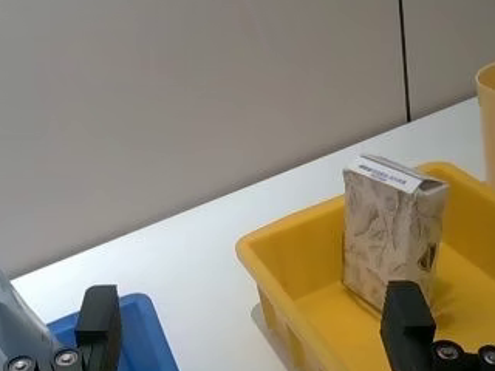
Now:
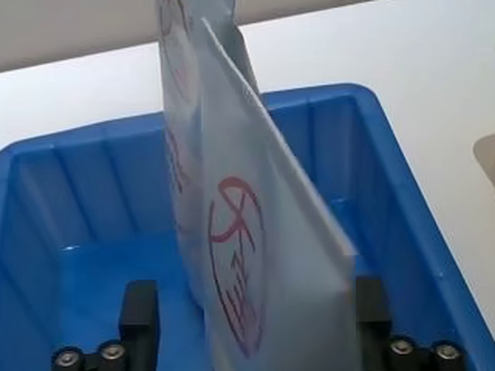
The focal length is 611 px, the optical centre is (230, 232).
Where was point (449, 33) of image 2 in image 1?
[235, 228]
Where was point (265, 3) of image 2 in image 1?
[96, 233]
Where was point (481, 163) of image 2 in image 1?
[257, 323]
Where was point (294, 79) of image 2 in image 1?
[122, 287]
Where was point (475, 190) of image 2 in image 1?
[252, 345]
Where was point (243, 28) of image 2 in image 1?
[83, 254]
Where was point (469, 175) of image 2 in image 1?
[248, 334]
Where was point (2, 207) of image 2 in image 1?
out of view
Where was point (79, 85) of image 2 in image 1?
out of view
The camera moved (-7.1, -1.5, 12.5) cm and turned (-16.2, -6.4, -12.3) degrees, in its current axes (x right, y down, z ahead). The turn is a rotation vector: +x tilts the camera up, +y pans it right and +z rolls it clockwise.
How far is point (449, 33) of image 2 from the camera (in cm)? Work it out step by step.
In image 1: (235, 228)
Lens distortion: small
Without the rotation = (235, 228) rotated by (16.2, 6.4, 12.3) degrees = (325, 60)
Shift in x = 325 − 449 = -124 px
Pixels from centre = 325 − 230 = 95 px
Depth = (focal length × move right − pixels from centre × move ahead) ÷ shift = (611 × (-7.1) − 95 × 12.5) ÷ (-124) = (-4338.1 − 1187.5) ÷ (-124) = -5525.6 ÷ (-124) = 44.6 cm
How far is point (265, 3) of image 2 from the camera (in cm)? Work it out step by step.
In image 1: (96, 233)
Lens distortion: small
Without the rotation = (96, 233) rotated by (16.2, 6.4, 12.3) degrees = (183, 36)
Shift in x = 183 − 265 = -82 px
Pixels from centre = 183 − 230 = -47 px
Depth = (focal length × move right − pixels from centre × move ahead) ÷ shift = (611 × (-7.1) − (-47) × 12.5) ÷ (-82) = (-4338.1 − (-587.5)) ÷ (-82) = -3750.6 ÷ (-82) = 45.7 cm
